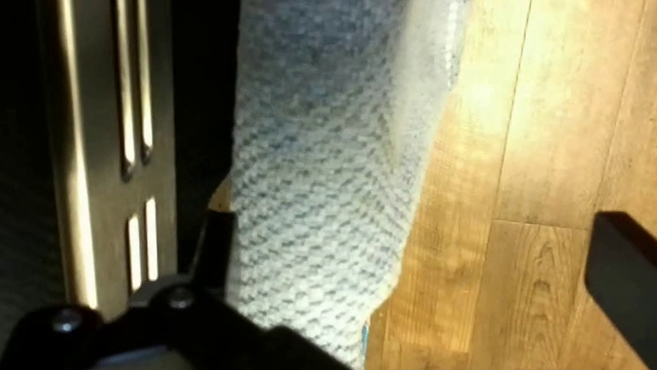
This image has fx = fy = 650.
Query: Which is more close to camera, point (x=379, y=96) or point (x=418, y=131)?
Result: Point (x=379, y=96) is nearer the lens.
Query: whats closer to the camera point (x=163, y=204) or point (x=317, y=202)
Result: Should be point (x=317, y=202).
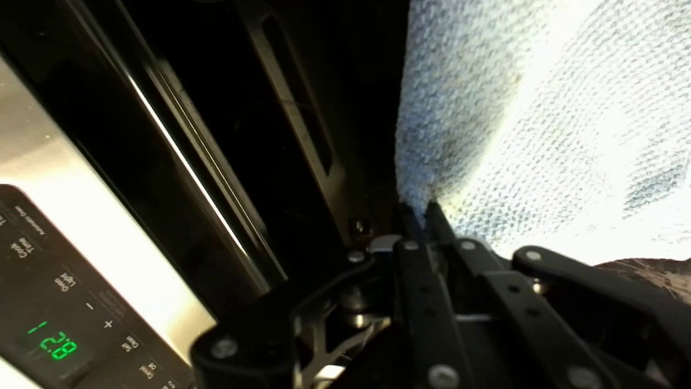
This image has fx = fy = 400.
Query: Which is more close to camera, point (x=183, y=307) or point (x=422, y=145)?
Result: Point (x=422, y=145) is nearer the lens.
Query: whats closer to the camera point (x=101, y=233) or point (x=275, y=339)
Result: Should be point (x=275, y=339).
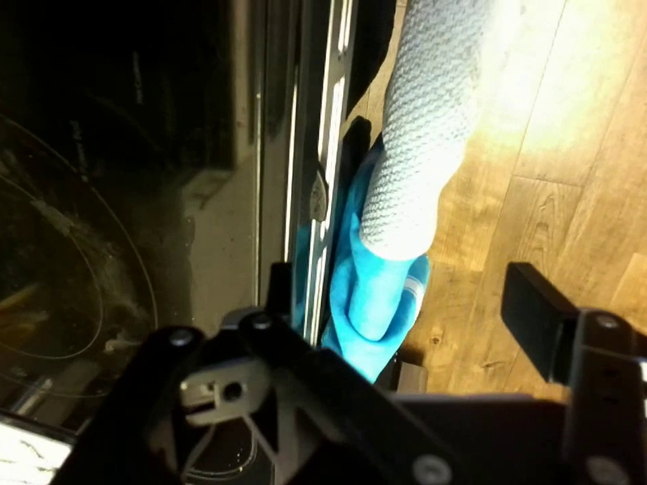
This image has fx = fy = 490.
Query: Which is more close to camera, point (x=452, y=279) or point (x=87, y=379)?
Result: Point (x=87, y=379) is nearer the lens.
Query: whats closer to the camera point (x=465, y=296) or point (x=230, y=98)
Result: Should be point (x=230, y=98).
